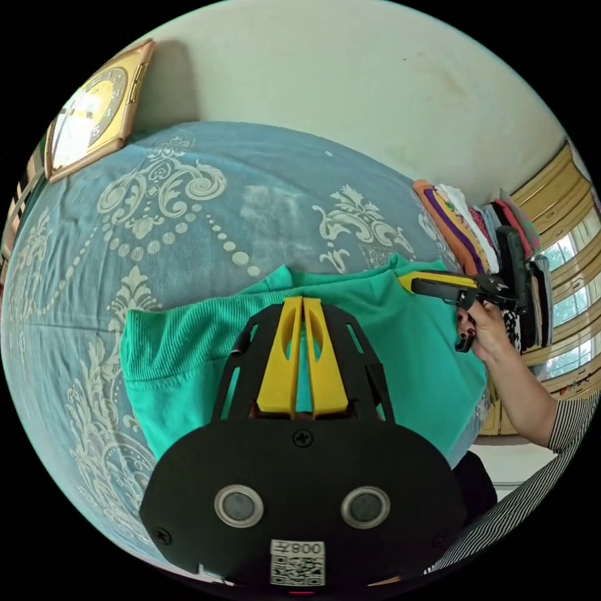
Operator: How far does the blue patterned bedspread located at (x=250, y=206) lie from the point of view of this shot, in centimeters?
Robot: Approximately 27.5 centimeters.
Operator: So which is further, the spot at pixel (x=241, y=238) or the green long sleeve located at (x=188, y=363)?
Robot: The spot at pixel (x=241, y=238).
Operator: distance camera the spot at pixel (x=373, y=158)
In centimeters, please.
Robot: Approximately 60.3 centimeters.
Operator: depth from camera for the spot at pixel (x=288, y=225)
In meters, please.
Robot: Approximately 0.290 meters.
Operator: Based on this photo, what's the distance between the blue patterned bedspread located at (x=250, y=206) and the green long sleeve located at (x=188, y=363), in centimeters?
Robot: Approximately 26.4 centimeters.
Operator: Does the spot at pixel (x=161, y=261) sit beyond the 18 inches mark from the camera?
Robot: Nope.
